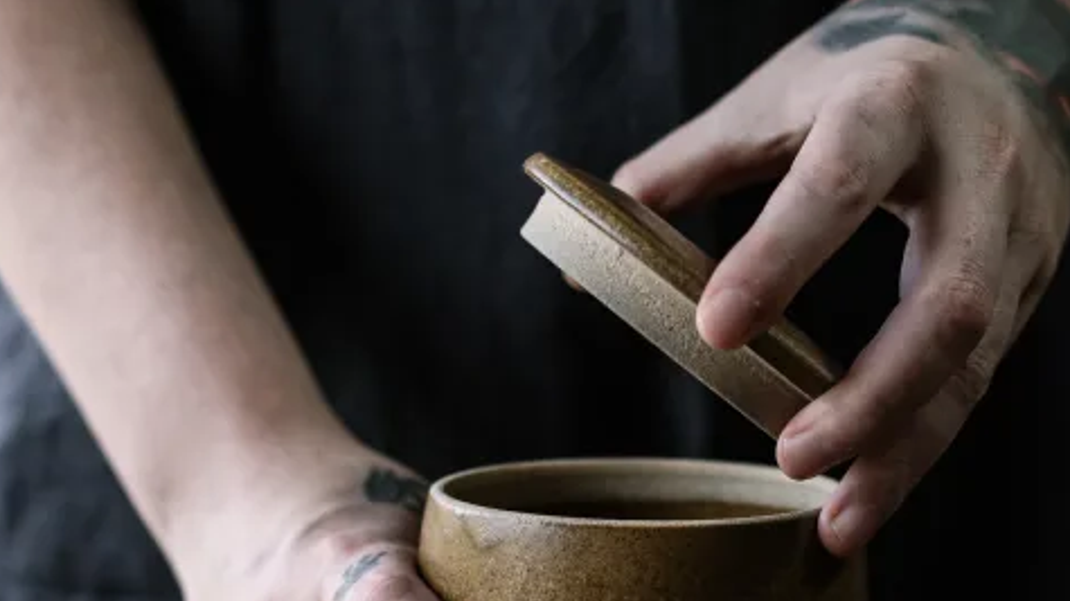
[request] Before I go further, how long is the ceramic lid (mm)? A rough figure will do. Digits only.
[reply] 96
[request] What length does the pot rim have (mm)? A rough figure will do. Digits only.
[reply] 116
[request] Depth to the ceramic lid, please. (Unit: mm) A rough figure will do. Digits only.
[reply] 764
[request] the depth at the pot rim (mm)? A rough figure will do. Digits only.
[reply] 866
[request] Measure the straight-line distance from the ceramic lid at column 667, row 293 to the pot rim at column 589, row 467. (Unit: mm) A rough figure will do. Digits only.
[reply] 113
